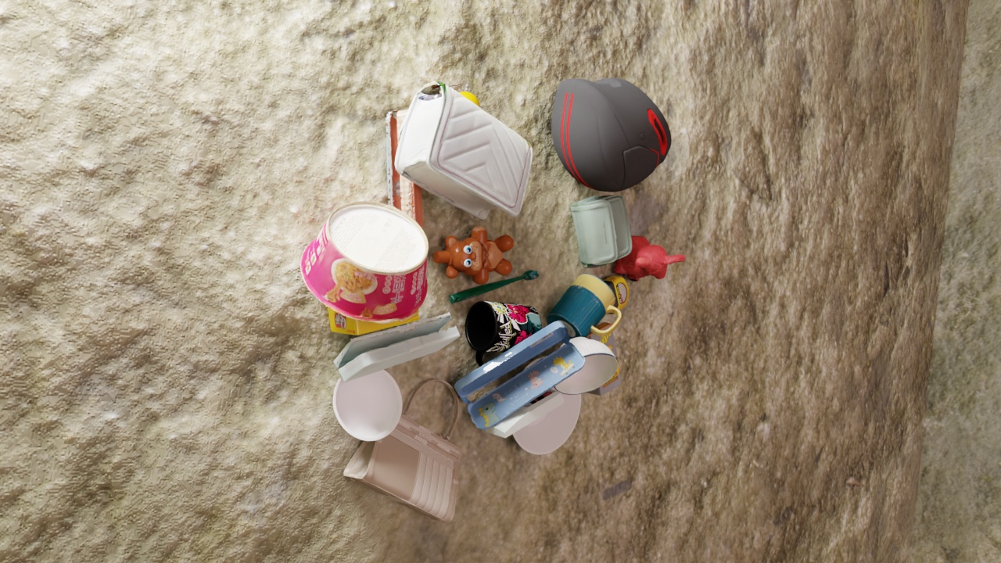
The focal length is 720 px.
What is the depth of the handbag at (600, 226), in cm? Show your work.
Edges: (594, 196), (607, 264)
Physical size ~ 13.0 cm
Apparent size = sqrt((607 - 594)**2 + (264 - 196)**2) = 69 px
Depth = focal length * physical size / apparent size = 720 * 13.0 / 69 = 135.7 cm
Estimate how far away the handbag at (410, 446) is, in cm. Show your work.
Edges: (435, 378), (436, 519)
Physical size ~ 22.0 cm
Apparent size = sqrt((436 - 435)**2 + (519 - 378)**2) = 141 px
Depth = focal length * physical size / apparent size = 720 * 22.0 / 141 = 112.3 cm
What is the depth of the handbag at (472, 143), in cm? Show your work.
Edges: (402, 120), (527, 187)
Physical size ~ 20.9 cm
Apparent size = sqrt((527 - 402)**2 + (187 - 120)**2) = 142 px
Depth = focal length * physical size / apparent size = 720 * 20.9 / 142 = 106.0 cm
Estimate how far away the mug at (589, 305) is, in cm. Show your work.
Edges: (563, 294), (618, 324)
Physical size ~ 11.3 cm
Apparent size = sqrt((618 - 563)**2 + (324 - 294)**2) = 63 px
Depth = focal length * physical size / apparent size = 720 * 11.3 / 63 = 129.1 cm
